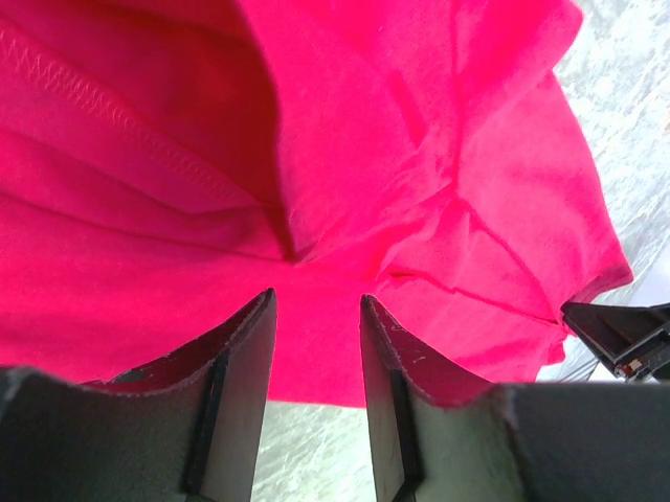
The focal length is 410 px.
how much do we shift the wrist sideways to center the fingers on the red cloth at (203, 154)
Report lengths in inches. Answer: 1.4 inches left.
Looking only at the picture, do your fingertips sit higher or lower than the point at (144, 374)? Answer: Higher.
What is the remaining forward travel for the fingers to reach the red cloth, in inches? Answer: 1.1 inches.
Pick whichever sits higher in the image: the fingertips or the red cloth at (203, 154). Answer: The red cloth at (203, 154).
